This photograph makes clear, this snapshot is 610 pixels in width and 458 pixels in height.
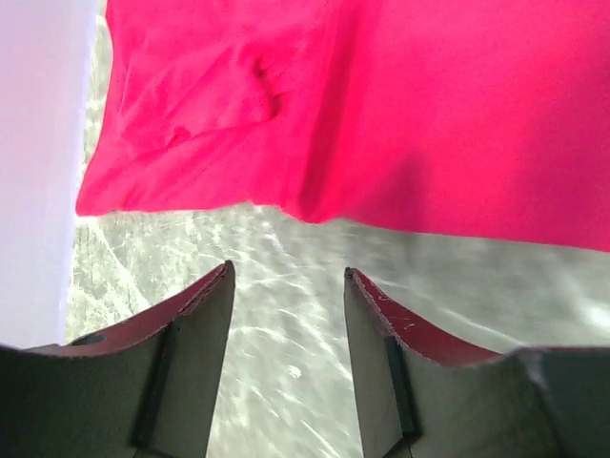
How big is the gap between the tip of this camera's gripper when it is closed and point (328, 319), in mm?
109

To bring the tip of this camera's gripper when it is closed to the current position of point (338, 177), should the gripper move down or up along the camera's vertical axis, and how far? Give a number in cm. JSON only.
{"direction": "up", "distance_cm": 5.1}

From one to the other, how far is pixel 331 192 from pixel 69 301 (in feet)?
1.036

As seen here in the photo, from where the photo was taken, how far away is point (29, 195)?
1.159 ft

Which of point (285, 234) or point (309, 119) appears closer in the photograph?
point (309, 119)

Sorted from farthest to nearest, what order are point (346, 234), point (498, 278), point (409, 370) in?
point (346, 234) → point (498, 278) → point (409, 370)

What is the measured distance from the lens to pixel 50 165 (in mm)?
368

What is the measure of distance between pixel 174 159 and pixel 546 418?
0.306 m

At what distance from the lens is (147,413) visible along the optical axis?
7.0 centimetres

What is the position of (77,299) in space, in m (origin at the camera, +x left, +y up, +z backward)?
(0.231, -0.069, -0.378)

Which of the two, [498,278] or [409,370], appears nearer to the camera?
[409,370]

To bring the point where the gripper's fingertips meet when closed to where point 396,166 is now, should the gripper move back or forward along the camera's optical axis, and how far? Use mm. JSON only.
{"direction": "forward", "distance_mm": 74}

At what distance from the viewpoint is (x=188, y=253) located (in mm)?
310

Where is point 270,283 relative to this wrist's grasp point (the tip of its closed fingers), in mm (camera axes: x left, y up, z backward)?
(18, -20, -122)

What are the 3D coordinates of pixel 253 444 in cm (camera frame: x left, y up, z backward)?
(3.7, -15.5, -27.1)

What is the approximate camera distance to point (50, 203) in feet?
1.219

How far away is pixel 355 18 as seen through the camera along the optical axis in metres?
0.232

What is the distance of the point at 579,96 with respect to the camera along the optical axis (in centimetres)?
18.4

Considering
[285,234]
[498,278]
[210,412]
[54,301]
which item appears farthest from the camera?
[54,301]

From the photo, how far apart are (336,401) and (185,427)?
170mm

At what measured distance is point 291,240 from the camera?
265mm

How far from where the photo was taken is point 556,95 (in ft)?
0.616

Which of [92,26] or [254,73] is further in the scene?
[92,26]

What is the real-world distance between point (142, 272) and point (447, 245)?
0.259 m

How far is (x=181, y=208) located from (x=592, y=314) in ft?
0.927

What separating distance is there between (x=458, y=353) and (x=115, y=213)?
35.7cm

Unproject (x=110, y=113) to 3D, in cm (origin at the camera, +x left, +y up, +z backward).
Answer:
(18.5, 11.3, -35.4)
